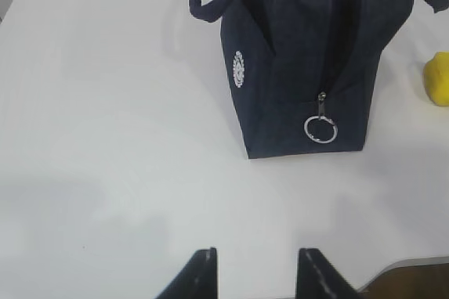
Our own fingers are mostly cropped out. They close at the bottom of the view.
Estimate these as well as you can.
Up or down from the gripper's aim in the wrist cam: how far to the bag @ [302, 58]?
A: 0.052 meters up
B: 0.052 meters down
A
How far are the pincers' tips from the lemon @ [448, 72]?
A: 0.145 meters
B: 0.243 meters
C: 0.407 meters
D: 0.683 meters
C
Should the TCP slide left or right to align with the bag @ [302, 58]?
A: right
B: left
A
